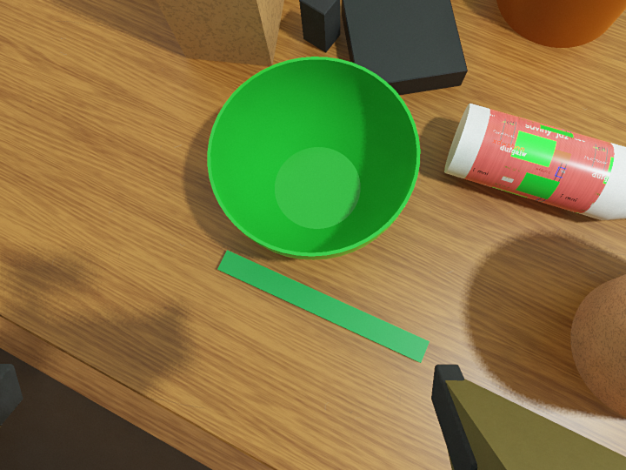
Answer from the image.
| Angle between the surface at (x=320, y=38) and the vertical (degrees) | 0 degrees |
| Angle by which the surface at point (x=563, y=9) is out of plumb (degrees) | 0 degrees |
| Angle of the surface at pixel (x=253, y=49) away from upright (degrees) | 0 degrees |
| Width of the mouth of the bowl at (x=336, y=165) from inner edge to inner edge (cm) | 14.0 centimetres |
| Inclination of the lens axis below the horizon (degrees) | 76 degrees |
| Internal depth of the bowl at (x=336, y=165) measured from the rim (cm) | 7.4 centimetres |
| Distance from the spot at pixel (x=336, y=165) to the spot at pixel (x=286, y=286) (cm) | 10.9 centimetres |
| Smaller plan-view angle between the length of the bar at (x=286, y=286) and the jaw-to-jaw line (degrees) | 25 degrees |
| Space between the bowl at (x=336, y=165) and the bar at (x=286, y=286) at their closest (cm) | 2.7 centimetres |
